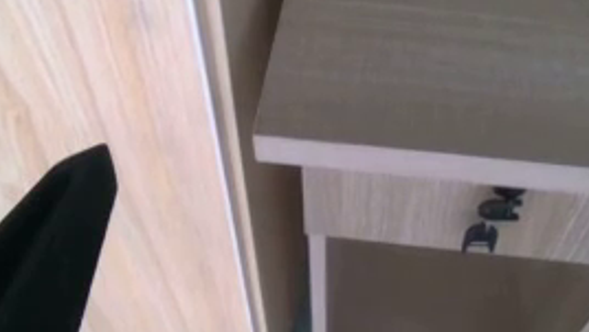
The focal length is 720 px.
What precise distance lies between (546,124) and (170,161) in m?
0.29

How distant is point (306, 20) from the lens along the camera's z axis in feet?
1.76

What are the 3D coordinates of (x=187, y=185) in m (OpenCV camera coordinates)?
(-0.090, 0.018, 0.618)

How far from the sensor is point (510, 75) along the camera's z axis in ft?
1.65

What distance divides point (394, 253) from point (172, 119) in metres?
0.62

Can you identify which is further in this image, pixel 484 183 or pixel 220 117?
pixel 220 117

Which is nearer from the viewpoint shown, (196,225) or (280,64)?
(280,64)

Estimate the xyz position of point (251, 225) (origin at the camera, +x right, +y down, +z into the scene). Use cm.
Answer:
(-3.9, 5.6, 67.2)

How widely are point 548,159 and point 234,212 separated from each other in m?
0.28

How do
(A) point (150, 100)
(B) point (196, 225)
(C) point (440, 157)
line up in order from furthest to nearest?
1. (B) point (196, 225)
2. (A) point (150, 100)
3. (C) point (440, 157)

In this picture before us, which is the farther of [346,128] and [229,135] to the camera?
[229,135]

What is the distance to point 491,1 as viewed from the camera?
0.55 m

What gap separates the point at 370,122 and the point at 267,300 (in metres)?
0.39

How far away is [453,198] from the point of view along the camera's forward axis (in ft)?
1.70

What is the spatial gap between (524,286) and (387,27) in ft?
1.97

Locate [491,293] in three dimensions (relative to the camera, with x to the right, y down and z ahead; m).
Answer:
(0.292, 0.190, 1.061)

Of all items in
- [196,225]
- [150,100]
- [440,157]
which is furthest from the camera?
[196,225]

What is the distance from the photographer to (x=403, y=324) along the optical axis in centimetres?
103.5

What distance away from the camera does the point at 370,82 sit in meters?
0.50

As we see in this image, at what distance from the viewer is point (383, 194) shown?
0.53 meters

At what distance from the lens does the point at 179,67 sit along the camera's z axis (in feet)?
1.63

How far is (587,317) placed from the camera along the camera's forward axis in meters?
0.71
